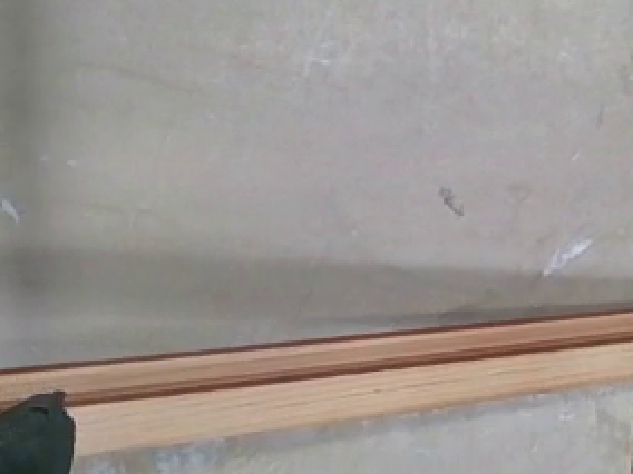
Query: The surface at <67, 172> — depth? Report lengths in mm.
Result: It's about 317 millimeters away.
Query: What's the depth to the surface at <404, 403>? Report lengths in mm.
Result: 340 millimeters, roughly.
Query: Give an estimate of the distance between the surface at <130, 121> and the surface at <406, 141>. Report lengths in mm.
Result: 93 millimeters or so.
